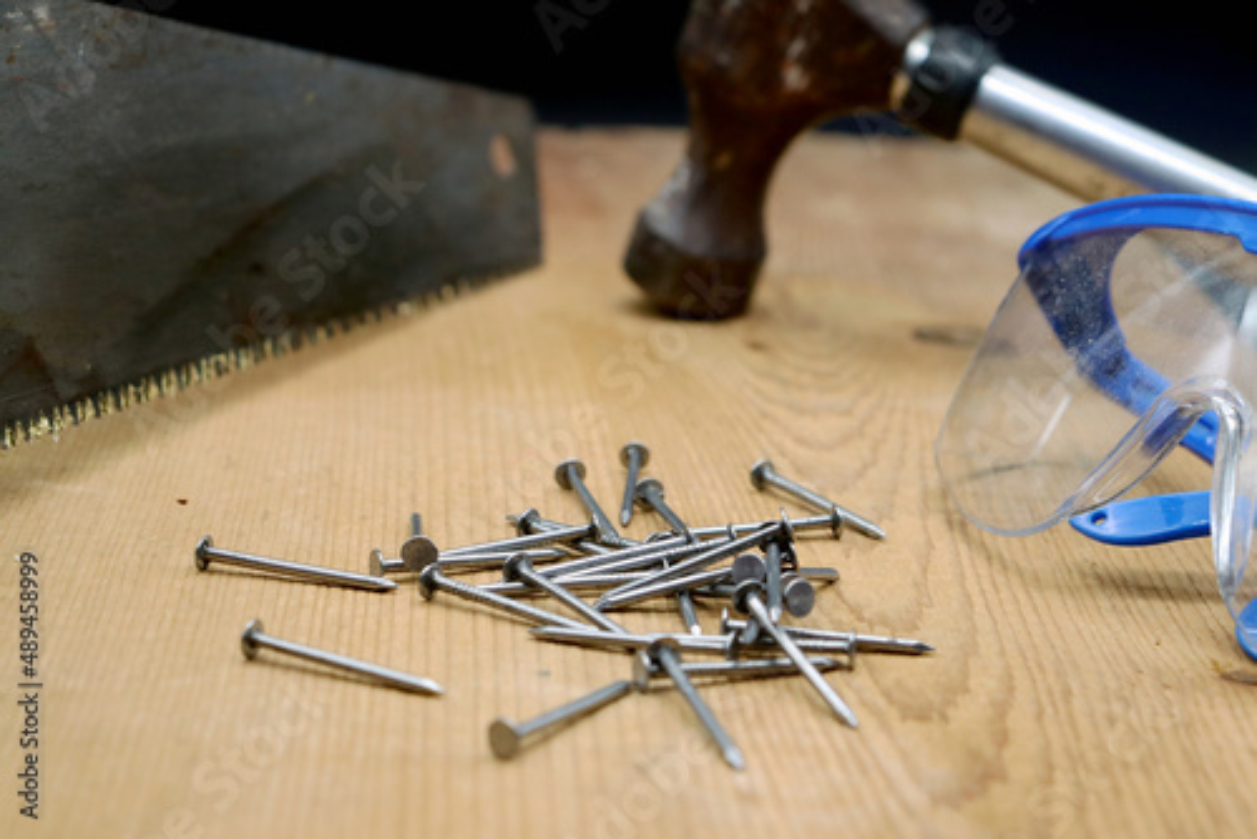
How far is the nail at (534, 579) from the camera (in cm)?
42.5
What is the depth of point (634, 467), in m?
0.481
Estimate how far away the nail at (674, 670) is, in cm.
39.2
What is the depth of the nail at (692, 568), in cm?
43.4
